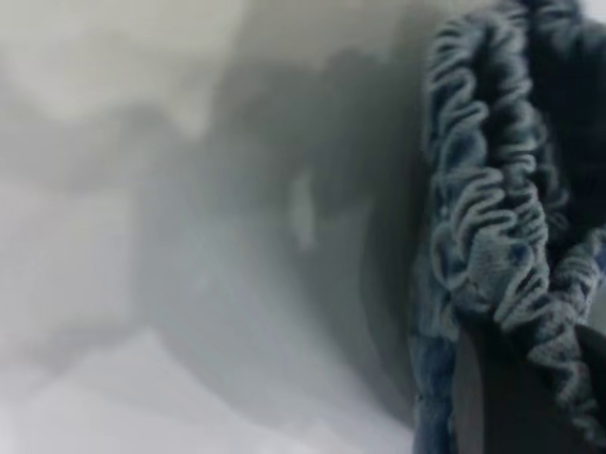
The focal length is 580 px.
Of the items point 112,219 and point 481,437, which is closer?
point 481,437

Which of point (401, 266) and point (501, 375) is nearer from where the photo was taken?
point (501, 375)

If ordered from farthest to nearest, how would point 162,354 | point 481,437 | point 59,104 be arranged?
point 162,354, point 59,104, point 481,437

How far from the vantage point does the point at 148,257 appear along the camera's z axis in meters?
0.139

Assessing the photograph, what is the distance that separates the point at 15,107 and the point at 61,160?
0.013 meters

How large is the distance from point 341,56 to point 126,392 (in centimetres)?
10.5

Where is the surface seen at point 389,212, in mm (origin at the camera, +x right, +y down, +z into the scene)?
(28, -5, 188)

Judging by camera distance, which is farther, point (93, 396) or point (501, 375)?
point (93, 396)

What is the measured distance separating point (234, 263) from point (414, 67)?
0.275 feet

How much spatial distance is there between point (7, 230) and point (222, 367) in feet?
0.247

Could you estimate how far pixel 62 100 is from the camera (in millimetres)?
113

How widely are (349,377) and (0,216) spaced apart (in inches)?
4.94

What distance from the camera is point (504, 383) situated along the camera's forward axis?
99 millimetres

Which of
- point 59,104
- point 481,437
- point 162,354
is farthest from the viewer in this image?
point 162,354

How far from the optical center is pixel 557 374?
0.349ft

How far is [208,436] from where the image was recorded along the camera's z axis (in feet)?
0.574

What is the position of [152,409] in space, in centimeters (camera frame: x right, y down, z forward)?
(-4.0, 4.9, 15.7)

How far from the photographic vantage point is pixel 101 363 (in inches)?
5.54

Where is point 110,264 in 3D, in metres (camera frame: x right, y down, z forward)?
(-0.044, 0.009, 0.133)

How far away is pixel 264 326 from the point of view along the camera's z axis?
0.569 feet

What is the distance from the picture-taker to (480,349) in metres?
0.111

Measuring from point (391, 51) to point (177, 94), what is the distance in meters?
0.074

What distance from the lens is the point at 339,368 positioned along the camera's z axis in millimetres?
196
